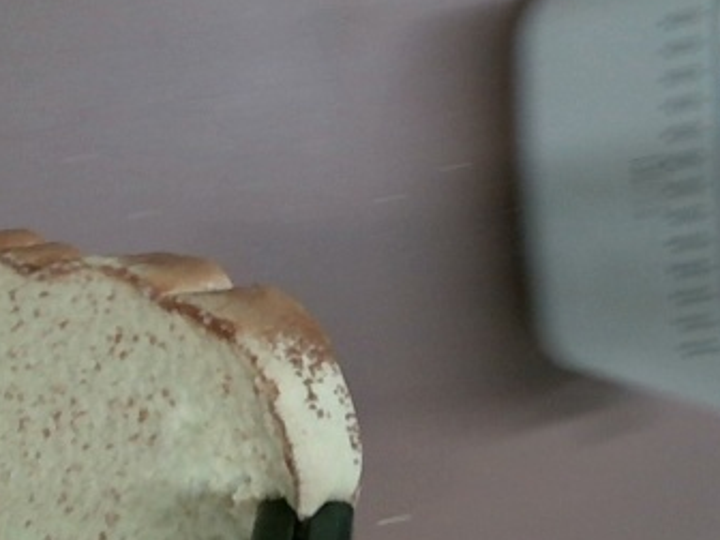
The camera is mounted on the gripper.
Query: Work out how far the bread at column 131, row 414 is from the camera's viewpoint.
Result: 176 mm.
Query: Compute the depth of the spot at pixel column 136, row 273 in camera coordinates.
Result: 179 mm.
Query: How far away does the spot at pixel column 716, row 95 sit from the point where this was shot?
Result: 364 mm.
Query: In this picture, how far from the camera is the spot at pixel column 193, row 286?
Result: 179 mm.
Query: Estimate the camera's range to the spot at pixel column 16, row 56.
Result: 388 mm.
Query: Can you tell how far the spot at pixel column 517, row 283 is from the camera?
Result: 521 mm.
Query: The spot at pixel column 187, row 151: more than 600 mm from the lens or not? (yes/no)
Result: No.
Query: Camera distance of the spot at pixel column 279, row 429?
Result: 150 mm.
